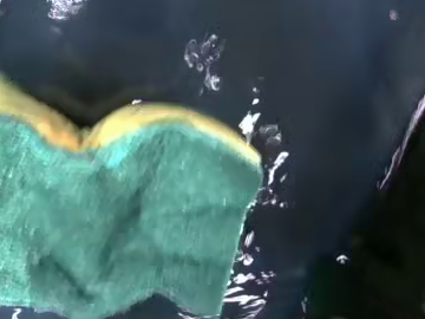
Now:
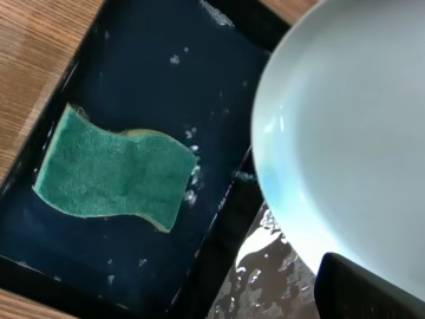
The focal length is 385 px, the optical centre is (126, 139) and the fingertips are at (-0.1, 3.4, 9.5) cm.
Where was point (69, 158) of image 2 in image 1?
out of view
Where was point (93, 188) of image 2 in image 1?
[48, 257]
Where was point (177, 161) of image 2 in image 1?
[213, 180]
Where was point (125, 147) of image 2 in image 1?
[93, 176]
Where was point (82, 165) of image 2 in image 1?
[19, 212]
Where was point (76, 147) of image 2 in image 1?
[1, 177]
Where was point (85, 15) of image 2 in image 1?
out of view
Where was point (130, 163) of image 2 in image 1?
[108, 207]
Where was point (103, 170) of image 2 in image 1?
[58, 222]
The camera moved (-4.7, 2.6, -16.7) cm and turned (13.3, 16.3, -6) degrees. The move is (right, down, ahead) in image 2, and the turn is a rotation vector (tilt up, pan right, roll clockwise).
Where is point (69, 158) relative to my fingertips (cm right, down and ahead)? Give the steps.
In image 1: out of view, so can't triangulate
Depth by eye ≈ 26.6 cm
Right of the camera = (x − centre x) × depth / focal length = (69 − 126) × 26.6 / 385 = -3.9 cm
Down from the camera = (y − centre y) × depth / focal length = (158 − 139) × 26.6 / 385 = 1.3 cm
Offset = (right, down, depth) − fingertips = (-3.9, 1.3, 26.6) − (-0.1, 3.4, 9.5) = (-3.8, -2.1, 17.1) cm
Would the fingertips close on that exact spot? no
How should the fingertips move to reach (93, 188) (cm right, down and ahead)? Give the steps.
In image 1: (48, 257)
Lens distortion: small
Without the rotation = (48, 257) rotated by (-13.3, -16.3, 6) degrees = (-115, 369)
Shift in x = -115 − 93 = -208 px
Pixels from centre = -115 − 126 = -241 px
Depth = (focal length × move right − pixels from centre × move ahead) / shift = (385 × (-4.7) − (-241) × (-16.7)) / (-208) = (-1809.5 − 4024.7) / (-208) = -5834.2 / (-208) = 28.0 cm
Right of the camera = (x − centre x) × depth / focal length = (93 − 126) × 28.0 / 385 = -2.4 cm
Down from the camera = (y − centre y) × depth / focal length = (188 − 139) × 28.0 / 385 = 3.6 cm
Offset = (right, down, depth) − fingertips = (-2.4, 3.6, 28.0) − (-0.1, 3.4, 9.5) = (-2.3, 0.2, 18.5) cm
Would the fingertips close on that exact spot? no
